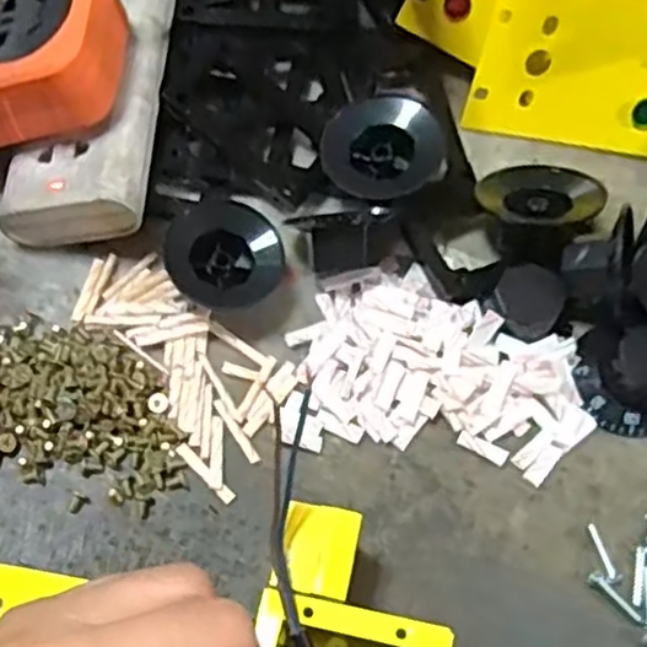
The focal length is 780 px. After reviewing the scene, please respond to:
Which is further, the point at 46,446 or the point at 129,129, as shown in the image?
the point at 129,129

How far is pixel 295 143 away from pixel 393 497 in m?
0.168

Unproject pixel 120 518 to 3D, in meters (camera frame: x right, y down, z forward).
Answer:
(-0.079, 0.076, 0.289)

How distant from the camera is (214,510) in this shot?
29.6 cm

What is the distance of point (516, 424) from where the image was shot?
0.326 meters

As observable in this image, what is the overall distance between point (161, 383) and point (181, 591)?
5.62 inches

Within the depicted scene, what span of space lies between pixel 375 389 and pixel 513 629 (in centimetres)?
10.5

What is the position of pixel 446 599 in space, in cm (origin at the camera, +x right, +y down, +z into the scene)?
(4.6, 10.5, 29.3)

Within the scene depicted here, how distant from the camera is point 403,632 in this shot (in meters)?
0.243

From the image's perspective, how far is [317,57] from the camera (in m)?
0.381

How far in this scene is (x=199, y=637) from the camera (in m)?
0.165

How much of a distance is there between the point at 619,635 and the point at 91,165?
0.269 metres

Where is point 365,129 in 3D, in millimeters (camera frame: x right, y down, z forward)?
(14, -77, 354)

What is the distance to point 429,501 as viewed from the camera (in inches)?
12.19

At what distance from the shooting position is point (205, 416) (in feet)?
1.019

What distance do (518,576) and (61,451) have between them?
183mm

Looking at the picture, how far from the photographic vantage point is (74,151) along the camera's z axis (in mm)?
323

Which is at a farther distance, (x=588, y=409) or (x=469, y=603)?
(x=588, y=409)

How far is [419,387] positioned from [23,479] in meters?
0.162

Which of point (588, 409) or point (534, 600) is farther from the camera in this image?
point (588, 409)

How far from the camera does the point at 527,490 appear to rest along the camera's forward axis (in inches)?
12.47
